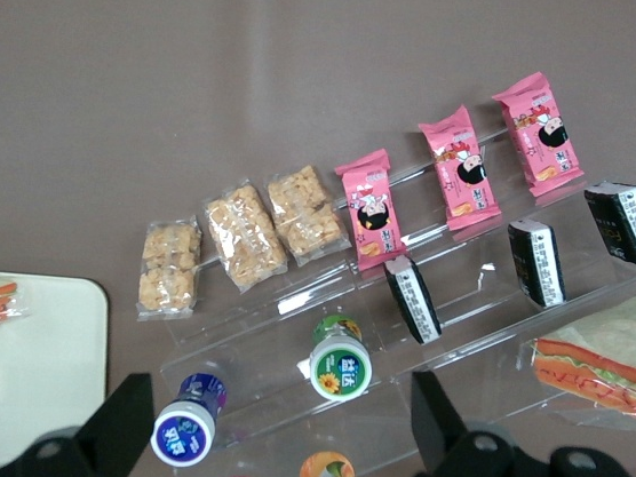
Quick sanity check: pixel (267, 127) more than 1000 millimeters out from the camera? no
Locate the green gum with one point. (339, 364)
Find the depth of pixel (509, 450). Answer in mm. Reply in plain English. Looks like 95 millimeters.
